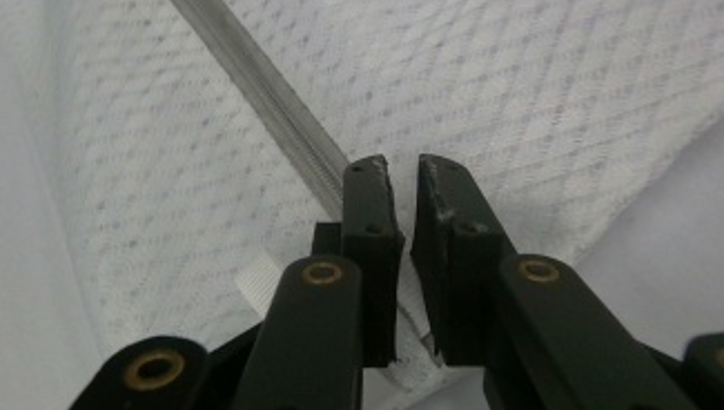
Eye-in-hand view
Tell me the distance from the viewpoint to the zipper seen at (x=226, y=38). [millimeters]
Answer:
131 mm
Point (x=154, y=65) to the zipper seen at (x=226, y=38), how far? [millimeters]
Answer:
21 mm
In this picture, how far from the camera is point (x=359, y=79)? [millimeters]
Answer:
111 mm
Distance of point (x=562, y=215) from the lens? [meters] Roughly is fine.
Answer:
0.09 m
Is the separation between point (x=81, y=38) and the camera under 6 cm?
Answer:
No
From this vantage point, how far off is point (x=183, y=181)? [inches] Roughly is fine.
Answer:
5 in
